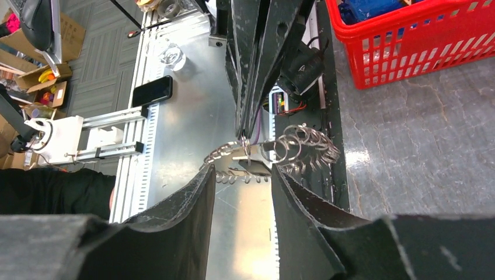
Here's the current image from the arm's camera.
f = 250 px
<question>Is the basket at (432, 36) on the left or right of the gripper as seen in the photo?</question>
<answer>right</answer>
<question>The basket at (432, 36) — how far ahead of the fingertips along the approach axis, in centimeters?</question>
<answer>27 cm</answer>
